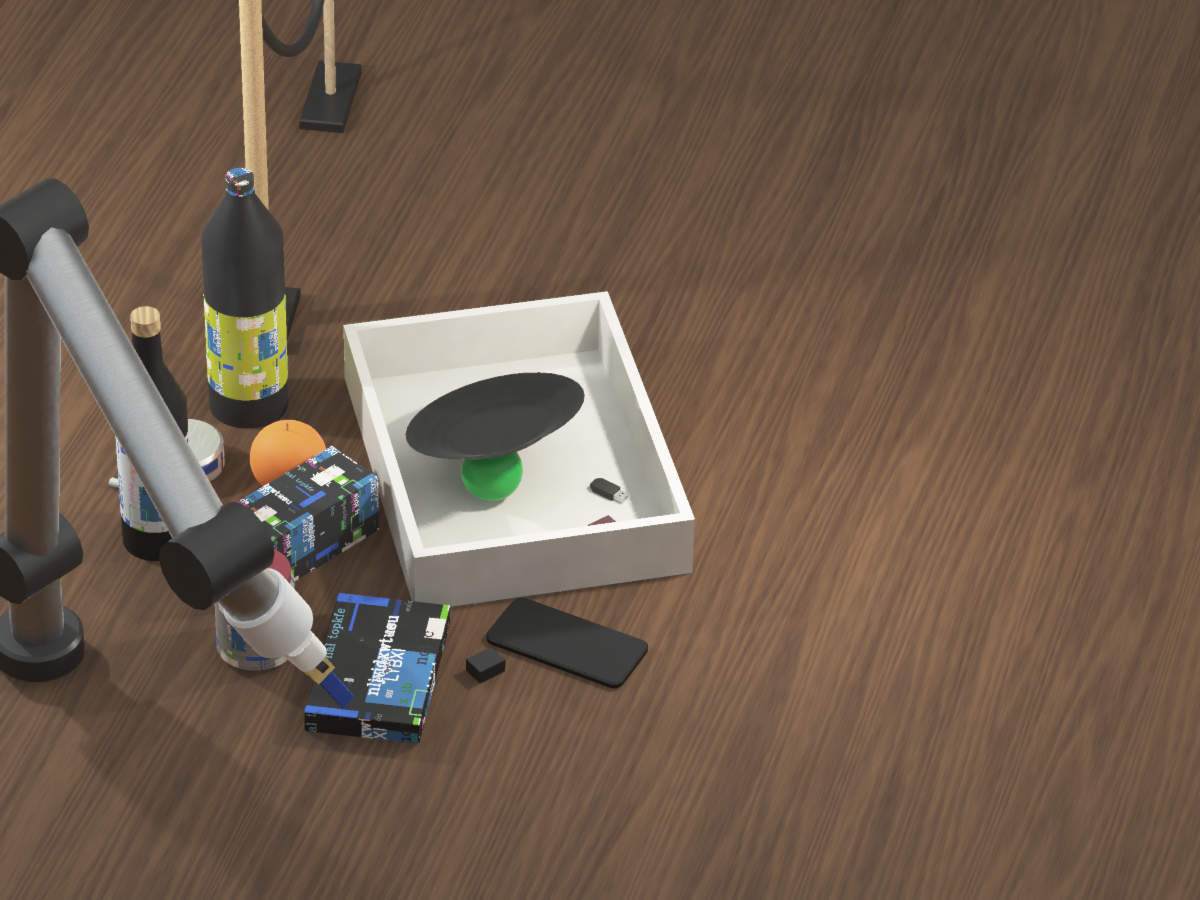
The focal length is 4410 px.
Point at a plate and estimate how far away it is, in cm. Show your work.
Pixel: (495, 416)
Opposite edges: (407, 440), (583, 393)
Size in the image = √((583 - 407)² + (440 - 393)²) = 182 px
Physical size ≈ 19.6 cm
Distance from the camera = focal length · physical size / size in the image = 4410 · 19.6 / 182 = 474.9 cm
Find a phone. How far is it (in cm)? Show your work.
Pixel: (567, 642)
Opposite edges: (498, 618), (635, 667)
Size in the image = √((635 - 498)² + (667 - 618)²) = 145 px
Physical size ≈ 15.8 cm
Distance from the camera = focal length · physical size / size in the image = 4410 · 15.8 / 145 = 480.5 cm
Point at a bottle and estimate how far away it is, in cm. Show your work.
Pixel: (245, 308)
Opposite edges: (204, 300), (284, 296)
Size in the image = √((284 - 204)² + (300 - 296)²) = 80 px
Physical size ≈ 8.7 cm
Distance from the camera = focal length · physical size / size in the image = 4410 · 8.7 / 80 = 479.6 cm
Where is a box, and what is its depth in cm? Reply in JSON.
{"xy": [380, 667], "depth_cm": 452.2}
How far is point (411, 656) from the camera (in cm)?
453.6
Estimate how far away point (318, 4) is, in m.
5.16
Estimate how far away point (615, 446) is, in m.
4.84
